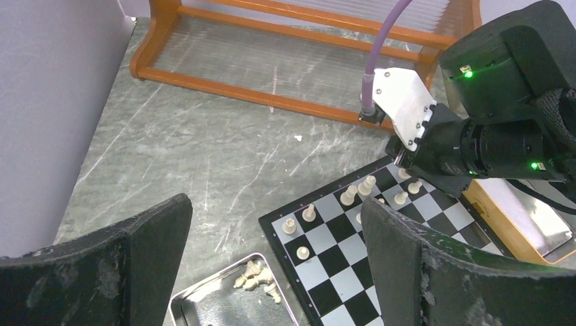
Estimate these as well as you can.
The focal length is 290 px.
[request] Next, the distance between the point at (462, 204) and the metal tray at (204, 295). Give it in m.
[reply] 0.372 m.
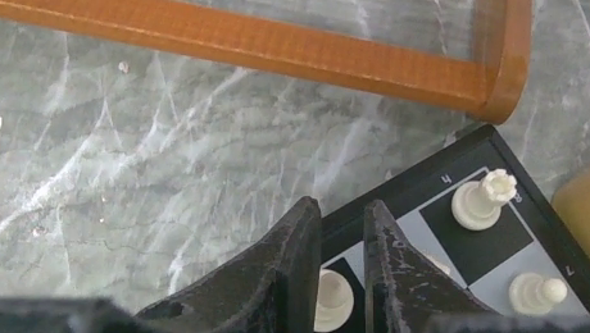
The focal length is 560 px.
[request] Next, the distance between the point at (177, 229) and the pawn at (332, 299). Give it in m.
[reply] 0.064 m.
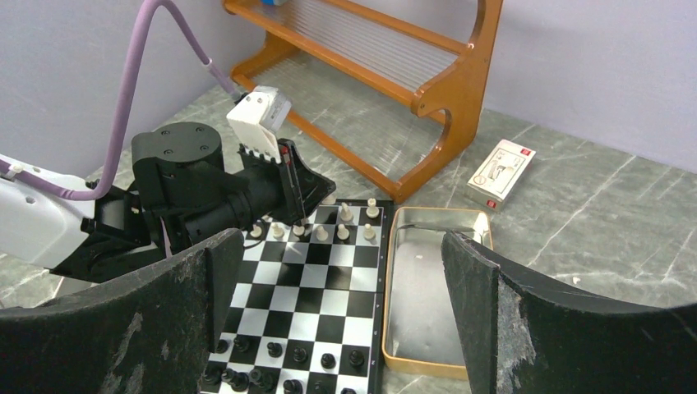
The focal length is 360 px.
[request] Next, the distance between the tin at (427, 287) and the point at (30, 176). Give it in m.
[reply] 0.396 m.
